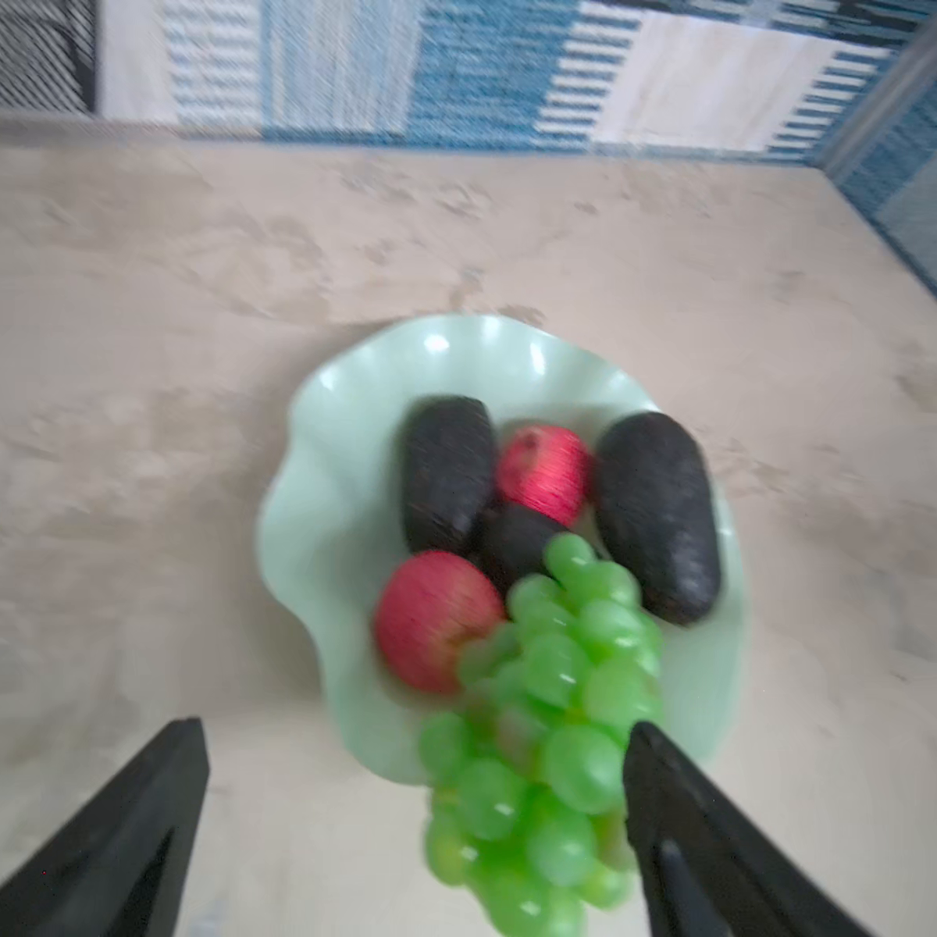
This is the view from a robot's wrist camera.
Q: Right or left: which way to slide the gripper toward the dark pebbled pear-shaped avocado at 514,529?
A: right
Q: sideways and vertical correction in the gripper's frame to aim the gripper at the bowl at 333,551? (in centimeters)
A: left 3.5 cm / down 5.9 cm
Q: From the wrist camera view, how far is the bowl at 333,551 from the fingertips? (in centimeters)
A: 15.4 cm
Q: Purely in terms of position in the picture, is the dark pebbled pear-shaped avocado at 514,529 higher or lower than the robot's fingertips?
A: higher
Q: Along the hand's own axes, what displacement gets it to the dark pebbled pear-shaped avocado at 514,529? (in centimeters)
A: right 5.0 cm / down 5.2 cm / forward 14.3 cm
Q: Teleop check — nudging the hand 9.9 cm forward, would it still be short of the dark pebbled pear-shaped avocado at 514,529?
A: yes
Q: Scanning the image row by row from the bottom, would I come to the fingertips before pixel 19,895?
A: no
